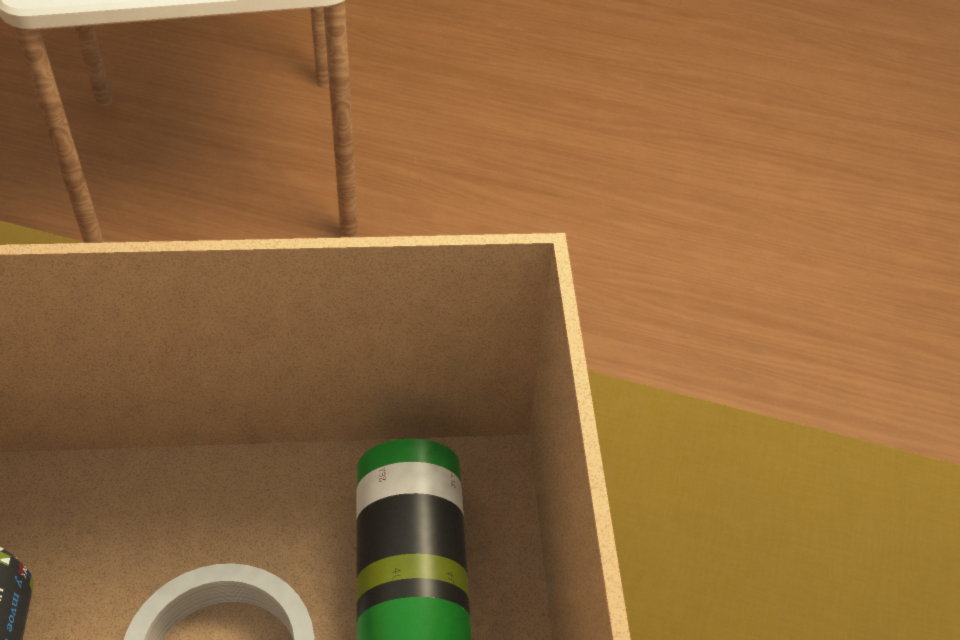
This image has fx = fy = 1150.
Prompt: What depth would a depth sensor at the camera report for the spot at pixel (203, 417), in inches? No need to be exact. Use a full sentence.
Response: The distance between the camera and the spot at pixel (203, 417) comes out to 26 inches.

Prompt: From where this photo was taken, how far away is the spot at pixel (419, 369), in inches? No need to be exact. Use a full sentence.
Response: The range from the camera to the spot at pixel (419, 369) is 25 inches.

Prompt: Depth reading at the spot at pixel (312, 233), in inches? No need to be exact. Use a full sentence.
Response: From where the picture was taken, the spot at pixel (312, 233) is about 71 inches away.

